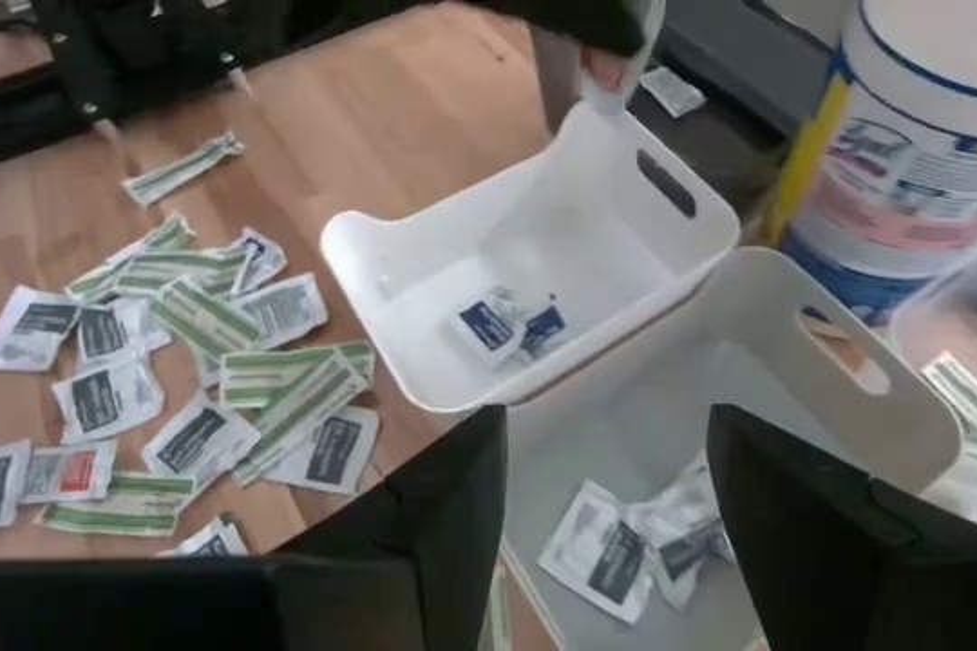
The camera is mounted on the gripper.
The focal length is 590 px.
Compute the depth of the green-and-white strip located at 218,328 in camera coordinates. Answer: Depth: 36.3 cm.
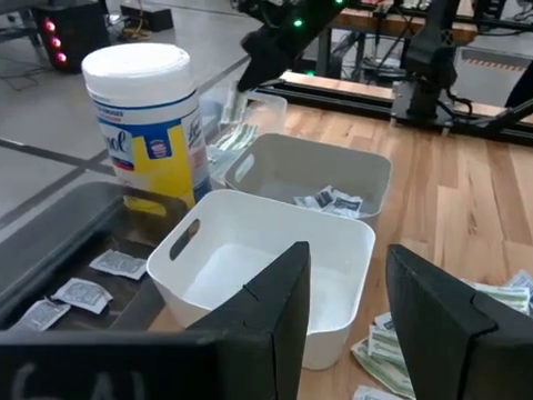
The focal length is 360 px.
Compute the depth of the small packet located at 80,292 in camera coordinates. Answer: Depth: 37.2 cm.
